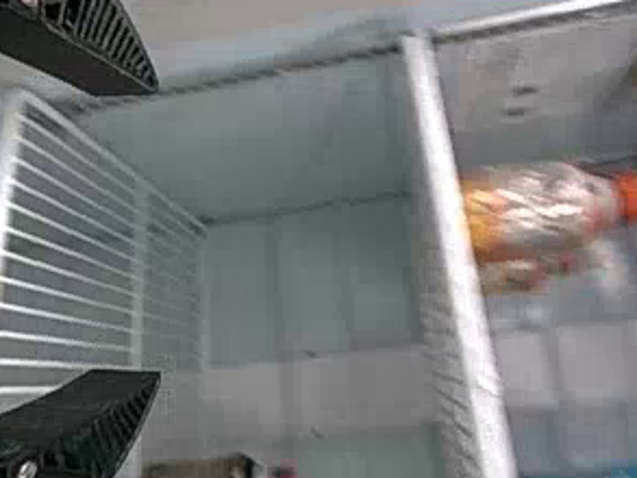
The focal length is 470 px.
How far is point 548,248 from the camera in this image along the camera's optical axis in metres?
0.308

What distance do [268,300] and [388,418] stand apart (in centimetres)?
20.9

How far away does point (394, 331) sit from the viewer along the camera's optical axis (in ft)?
1.944

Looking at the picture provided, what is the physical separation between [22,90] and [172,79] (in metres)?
0.103

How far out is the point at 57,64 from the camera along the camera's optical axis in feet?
0.460

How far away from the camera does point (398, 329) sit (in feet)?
1.944

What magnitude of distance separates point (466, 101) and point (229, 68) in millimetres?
208

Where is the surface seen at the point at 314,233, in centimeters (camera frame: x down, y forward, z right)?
(-0.7, 63.5, -0.5)

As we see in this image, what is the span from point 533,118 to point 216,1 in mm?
320

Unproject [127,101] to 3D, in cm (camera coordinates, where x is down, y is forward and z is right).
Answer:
(-10.9, 37.1, -15.0)

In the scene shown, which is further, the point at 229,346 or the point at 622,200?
the point at 229,346

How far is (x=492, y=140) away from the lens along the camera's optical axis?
491 mm

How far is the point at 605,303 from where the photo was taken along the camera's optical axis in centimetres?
55.6

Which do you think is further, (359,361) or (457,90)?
(359,361)

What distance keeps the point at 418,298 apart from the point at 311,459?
9.12 inches

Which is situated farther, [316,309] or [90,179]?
[316,309]

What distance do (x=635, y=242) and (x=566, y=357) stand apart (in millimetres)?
177

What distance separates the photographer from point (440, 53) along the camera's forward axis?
348 mm

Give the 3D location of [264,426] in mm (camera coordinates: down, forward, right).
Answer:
(227, 574, -65)

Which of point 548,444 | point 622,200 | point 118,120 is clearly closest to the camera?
point 622,200

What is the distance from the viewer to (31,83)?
34.4cm

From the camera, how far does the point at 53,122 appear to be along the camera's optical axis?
14.61 inches

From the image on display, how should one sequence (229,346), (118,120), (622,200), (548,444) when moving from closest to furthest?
1. (622,200)
2. (118,120)
3. (548,444)
4. (229,346)
